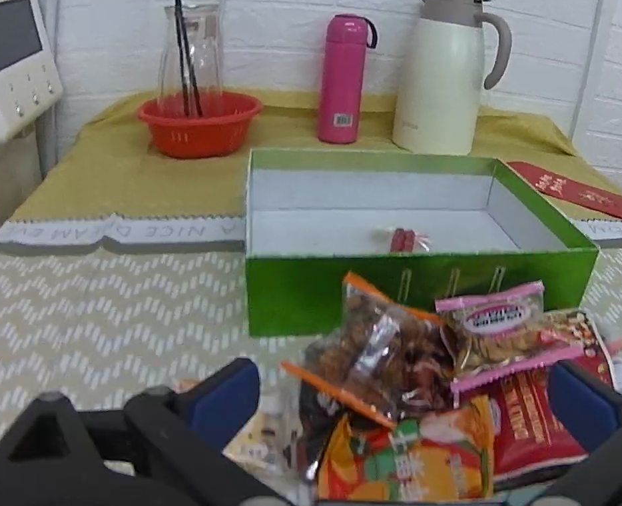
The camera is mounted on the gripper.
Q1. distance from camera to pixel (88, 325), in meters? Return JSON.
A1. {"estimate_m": 0.358}

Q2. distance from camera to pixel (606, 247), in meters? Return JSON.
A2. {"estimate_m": 0.500}

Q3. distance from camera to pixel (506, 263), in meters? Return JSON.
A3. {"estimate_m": 0.346}

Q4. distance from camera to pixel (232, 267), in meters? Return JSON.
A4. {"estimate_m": 0.440}

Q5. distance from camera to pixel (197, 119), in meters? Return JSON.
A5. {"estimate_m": 0.614}

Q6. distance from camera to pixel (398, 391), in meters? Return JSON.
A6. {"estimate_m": 0.269}

